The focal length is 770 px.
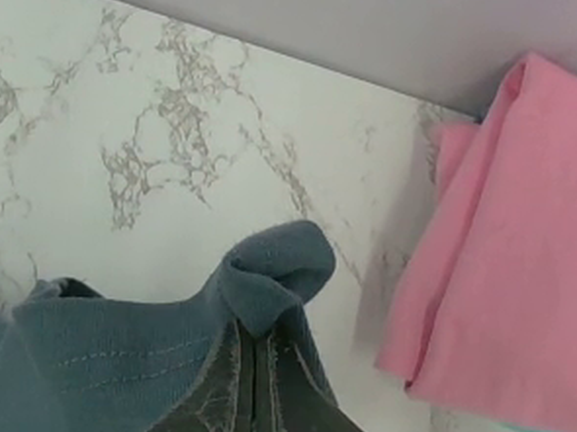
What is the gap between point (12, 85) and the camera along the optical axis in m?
0.425

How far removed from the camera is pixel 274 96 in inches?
18.54

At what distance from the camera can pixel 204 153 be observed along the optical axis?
446mm

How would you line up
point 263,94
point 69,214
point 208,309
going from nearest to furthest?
point 208,309 < point 69,214 < point 263,94

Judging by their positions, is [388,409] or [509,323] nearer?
[509,323]

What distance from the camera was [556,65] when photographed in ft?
1.411

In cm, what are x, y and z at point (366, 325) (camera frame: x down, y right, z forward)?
(6.4, 4.5, 44.3)

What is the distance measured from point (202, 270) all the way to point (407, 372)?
124mm

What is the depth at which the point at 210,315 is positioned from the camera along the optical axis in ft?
0.505

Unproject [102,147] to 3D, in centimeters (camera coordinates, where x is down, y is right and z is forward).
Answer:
(-3.8, -10.5, 42.9)

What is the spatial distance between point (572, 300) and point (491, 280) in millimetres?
41

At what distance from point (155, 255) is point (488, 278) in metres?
0.177

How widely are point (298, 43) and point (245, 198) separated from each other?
104mm

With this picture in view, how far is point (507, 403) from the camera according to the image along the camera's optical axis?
0.386 metres

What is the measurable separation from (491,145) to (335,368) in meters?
0.151

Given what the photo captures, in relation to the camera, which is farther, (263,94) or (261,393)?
(263,94)

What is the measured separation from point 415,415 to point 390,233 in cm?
10.8

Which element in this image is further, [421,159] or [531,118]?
[421,159]

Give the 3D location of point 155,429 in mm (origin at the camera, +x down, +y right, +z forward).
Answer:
(26, -16, 93)

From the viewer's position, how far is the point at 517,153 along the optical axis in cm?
41.3

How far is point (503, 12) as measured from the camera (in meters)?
0.406

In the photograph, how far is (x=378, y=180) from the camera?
1.556 ft

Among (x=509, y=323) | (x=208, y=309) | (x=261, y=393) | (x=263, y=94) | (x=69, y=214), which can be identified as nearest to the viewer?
(x=261, y=393)
